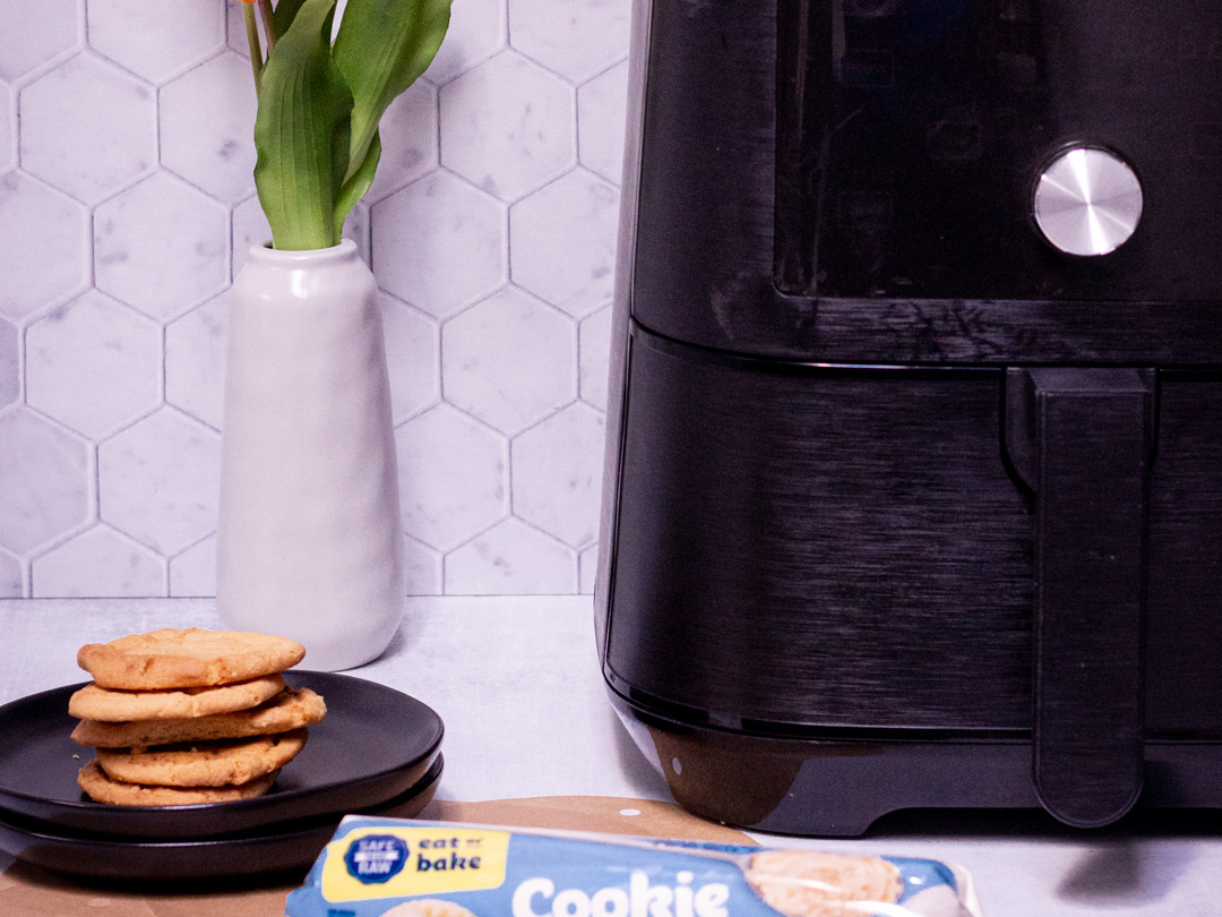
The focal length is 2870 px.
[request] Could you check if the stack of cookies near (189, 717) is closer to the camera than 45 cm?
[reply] No
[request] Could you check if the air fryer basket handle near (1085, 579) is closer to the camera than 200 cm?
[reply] Yes
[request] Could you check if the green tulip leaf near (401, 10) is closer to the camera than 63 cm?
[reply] No
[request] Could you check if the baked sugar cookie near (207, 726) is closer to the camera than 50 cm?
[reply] No
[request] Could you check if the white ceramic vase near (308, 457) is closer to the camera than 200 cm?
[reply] Yes
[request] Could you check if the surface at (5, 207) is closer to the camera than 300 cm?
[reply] Yes
